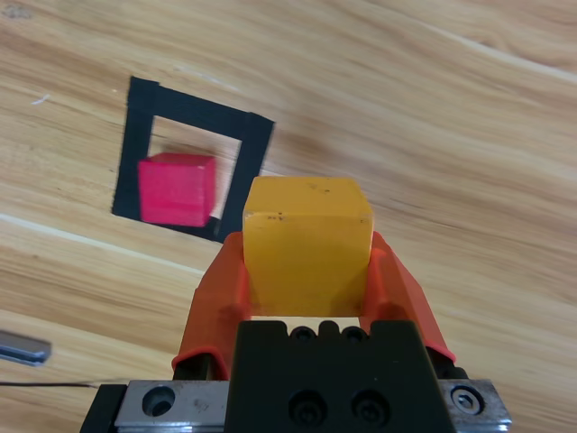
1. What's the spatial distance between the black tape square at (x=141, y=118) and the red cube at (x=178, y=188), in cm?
6.7 centimetres
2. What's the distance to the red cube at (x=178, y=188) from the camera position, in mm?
224 millimetres
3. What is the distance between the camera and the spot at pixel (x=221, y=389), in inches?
3.0 inches
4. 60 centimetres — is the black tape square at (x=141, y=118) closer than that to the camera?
Yes
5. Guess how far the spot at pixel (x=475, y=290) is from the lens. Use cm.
29.2 centimetres
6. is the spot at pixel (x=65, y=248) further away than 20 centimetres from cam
Yes
